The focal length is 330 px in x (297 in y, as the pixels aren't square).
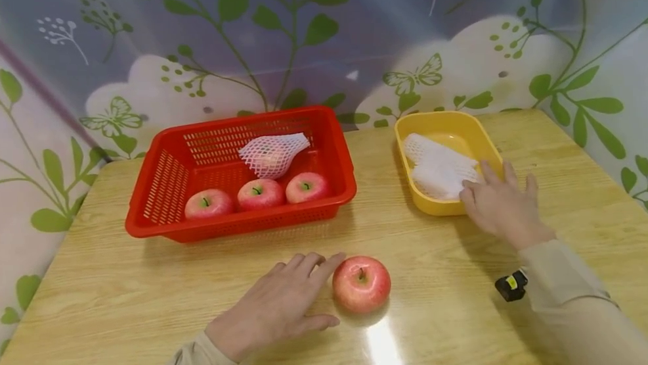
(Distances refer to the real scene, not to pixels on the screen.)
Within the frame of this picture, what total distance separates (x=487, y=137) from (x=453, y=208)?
0.191 m

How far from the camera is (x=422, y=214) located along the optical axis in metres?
0.567

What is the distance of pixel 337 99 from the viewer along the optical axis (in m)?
0.660

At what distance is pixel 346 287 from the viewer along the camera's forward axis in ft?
1.429

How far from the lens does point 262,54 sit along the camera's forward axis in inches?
22.28

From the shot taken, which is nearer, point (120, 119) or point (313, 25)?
point (313, 25)

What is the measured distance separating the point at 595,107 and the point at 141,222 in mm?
780

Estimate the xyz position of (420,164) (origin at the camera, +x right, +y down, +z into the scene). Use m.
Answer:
(0.168, -0.036, 0.571)

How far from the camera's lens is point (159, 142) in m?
0.617

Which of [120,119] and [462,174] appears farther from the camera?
[120,119]

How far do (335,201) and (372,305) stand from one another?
164 millimetres

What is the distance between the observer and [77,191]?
662mm

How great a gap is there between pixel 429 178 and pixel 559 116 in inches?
14.72

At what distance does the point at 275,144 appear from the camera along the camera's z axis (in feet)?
2.029

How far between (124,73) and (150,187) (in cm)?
25.3

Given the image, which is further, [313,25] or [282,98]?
[282,98]

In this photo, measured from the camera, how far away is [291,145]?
62.0 centimetres

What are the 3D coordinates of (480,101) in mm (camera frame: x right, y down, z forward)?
(341, -195, 702)

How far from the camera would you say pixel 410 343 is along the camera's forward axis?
44.0 cm

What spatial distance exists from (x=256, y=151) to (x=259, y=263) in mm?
220

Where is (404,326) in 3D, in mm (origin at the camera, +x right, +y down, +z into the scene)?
(109, 214, 455)
